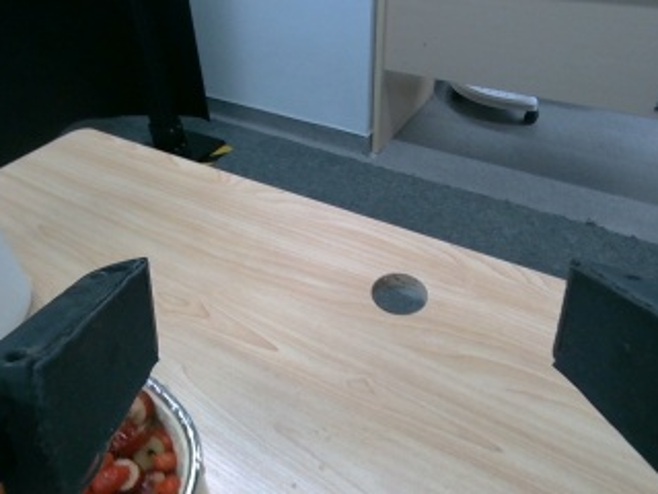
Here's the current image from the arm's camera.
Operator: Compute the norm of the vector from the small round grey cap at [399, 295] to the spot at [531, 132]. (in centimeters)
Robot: Approximately 163.4cm.
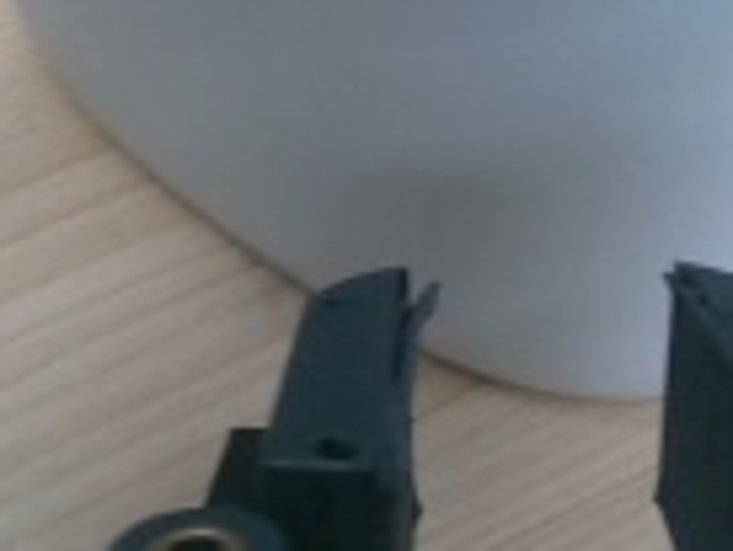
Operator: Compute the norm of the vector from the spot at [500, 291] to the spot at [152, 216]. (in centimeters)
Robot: Approximately 7.3cm.
